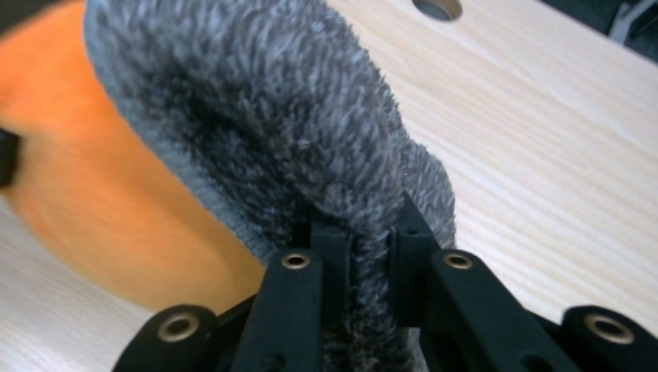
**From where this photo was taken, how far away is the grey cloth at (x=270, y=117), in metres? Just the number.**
0.072

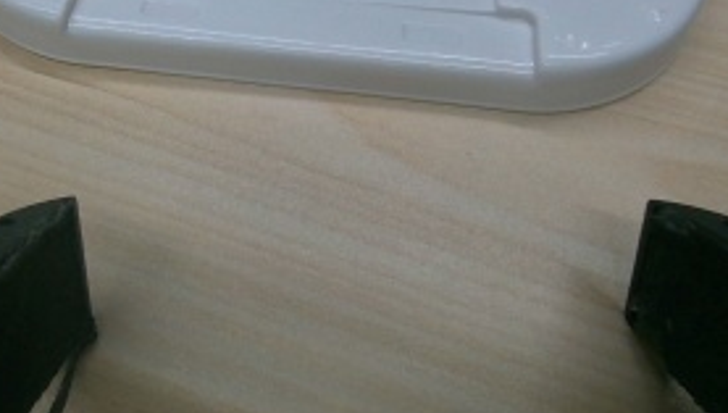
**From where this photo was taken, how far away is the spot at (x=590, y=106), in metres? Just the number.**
0.121

